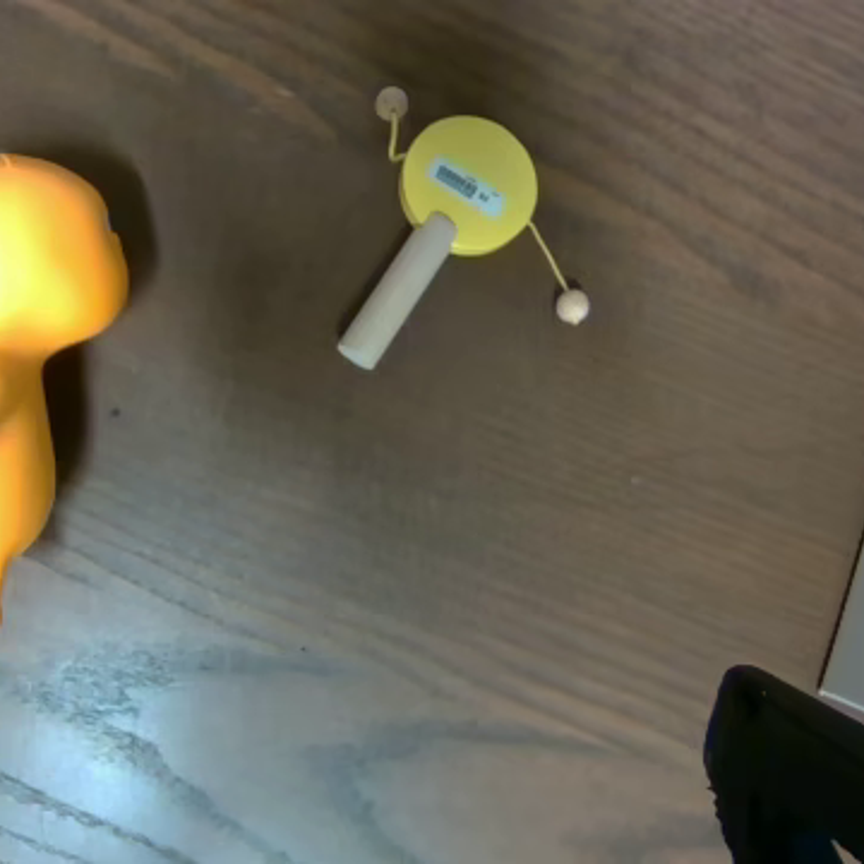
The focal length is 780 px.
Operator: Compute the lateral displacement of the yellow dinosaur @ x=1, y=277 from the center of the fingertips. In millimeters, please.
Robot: left: 90 millimeters
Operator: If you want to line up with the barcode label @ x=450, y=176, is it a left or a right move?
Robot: right
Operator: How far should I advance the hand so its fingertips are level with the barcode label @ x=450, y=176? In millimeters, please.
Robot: 218 millimeters
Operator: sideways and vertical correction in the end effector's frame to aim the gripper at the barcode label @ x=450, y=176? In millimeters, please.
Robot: right: 42 millimeters and up: 32 millimeters
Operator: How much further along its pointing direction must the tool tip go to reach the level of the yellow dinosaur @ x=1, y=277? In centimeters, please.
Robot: 14 centimeters
